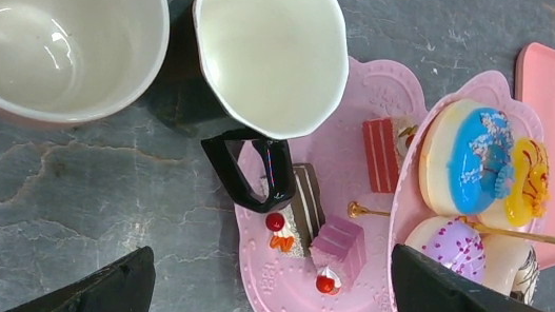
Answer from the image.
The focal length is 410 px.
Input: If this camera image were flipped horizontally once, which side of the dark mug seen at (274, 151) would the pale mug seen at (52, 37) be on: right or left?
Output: right
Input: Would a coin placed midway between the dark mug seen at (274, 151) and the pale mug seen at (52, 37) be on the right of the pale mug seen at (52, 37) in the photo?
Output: yes
